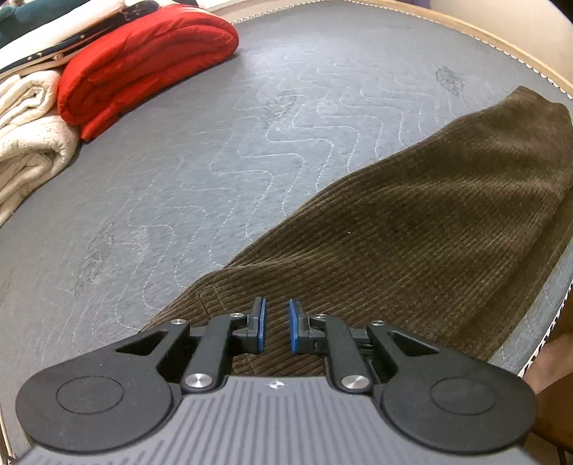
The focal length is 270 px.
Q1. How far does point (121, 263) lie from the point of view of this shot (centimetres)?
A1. I'd estimate 33.4cm.

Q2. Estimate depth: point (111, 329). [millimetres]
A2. The camera is 281mm from point (111, 329).

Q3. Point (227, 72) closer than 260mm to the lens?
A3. No.

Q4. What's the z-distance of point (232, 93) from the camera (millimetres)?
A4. About 530mm from the camera.

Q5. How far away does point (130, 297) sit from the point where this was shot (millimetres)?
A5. I'd say 301mm.

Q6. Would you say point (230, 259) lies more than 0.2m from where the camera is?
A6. Yes.

